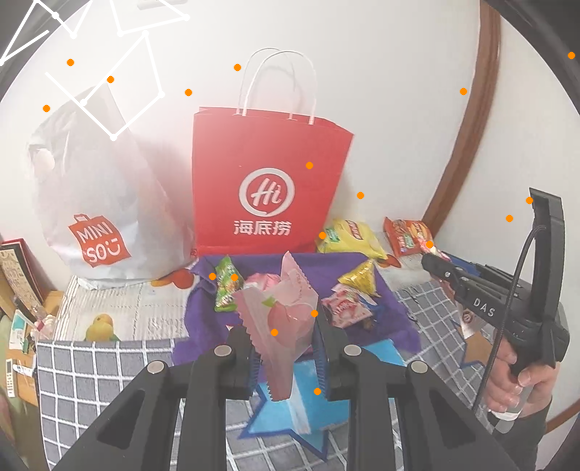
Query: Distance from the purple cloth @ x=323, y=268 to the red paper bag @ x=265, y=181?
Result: 0.209 metres
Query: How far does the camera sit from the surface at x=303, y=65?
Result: 0.289 metres
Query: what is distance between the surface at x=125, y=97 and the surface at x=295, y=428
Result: 0.552 metres
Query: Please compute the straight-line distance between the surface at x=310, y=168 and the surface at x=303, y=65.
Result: 0.203 metres
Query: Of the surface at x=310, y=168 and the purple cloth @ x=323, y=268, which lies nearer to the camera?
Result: the surface at x=310, y=168
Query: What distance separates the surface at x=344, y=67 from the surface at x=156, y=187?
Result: 0.397 metres
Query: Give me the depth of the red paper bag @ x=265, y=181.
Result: 0.319 metres
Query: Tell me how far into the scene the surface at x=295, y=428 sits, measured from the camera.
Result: 0.211 metres
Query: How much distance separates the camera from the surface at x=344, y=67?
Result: 0.301 metres
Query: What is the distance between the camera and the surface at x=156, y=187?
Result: 0.292 metres
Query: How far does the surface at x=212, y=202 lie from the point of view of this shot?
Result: 0.320 metres
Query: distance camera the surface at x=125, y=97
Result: 0.230 metres
